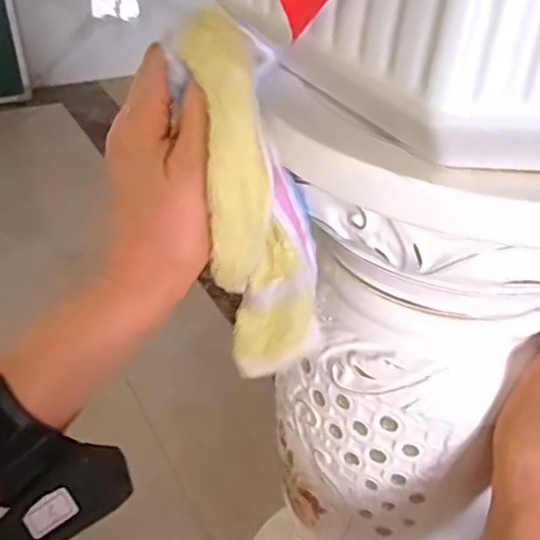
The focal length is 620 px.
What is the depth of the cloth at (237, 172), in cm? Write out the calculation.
Edge pixels: (202, 6), (285, 368)
Physical size ≈ 18.7 cm
Size in pixels = √((285 − 202)² + (368 − 6)²) = 371 px
Distance from the camera = focal length × physical size ÷ size in pixels = 620 × 18.7 ÷ 371 = 31.3 cm
